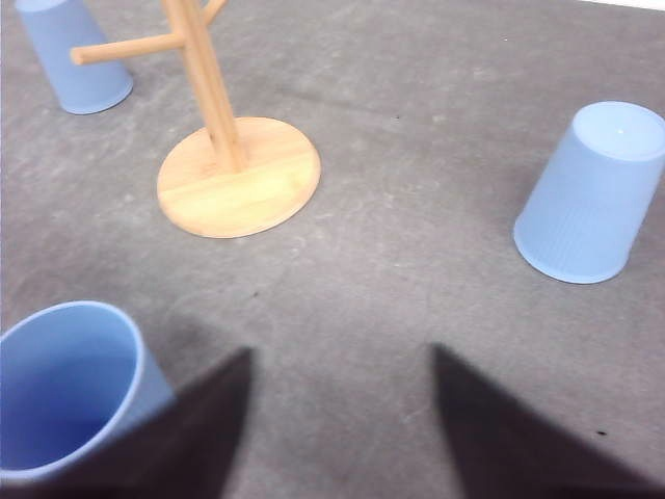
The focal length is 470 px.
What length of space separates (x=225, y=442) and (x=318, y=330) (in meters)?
0.24

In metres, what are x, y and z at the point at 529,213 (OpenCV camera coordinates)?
(0.141, -0.026, 0.355)

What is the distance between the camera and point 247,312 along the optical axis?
1.164 feet

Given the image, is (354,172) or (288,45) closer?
(354,172)

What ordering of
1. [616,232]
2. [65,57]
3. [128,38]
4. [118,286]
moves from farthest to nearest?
[128,38] > [65,57] > [118,286] > [616,232]

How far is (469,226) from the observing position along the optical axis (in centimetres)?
39.0

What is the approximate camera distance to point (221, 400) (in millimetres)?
96

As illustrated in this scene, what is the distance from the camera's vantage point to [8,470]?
0.21 meters

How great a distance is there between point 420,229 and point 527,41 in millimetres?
312

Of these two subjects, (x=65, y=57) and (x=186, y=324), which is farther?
(x=65, y=57)

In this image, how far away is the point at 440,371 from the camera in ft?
0.38

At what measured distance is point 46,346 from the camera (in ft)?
0.81

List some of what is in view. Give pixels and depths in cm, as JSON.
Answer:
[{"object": "cup", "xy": [67, 385], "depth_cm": 26.7}]

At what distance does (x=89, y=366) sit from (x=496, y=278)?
0.916ft

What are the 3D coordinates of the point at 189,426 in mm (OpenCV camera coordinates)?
(-27, 32, 83)

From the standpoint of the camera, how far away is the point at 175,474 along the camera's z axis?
0.251 ft

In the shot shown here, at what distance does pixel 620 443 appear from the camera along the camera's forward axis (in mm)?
281

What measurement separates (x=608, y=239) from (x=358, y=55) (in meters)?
0.36
